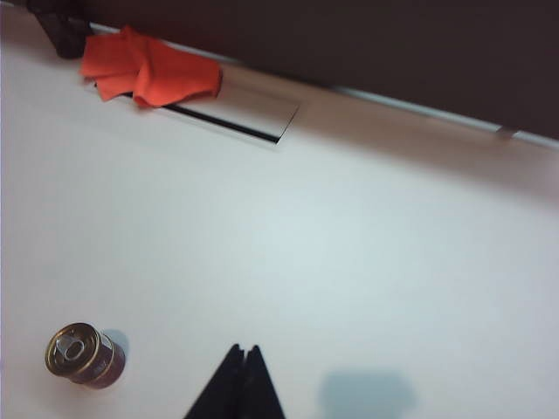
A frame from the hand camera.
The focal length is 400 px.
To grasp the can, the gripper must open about 5.4 cm.
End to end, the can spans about 8.4 cm.
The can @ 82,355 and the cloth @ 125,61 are 55.7 cm apart.
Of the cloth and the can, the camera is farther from the cloth.
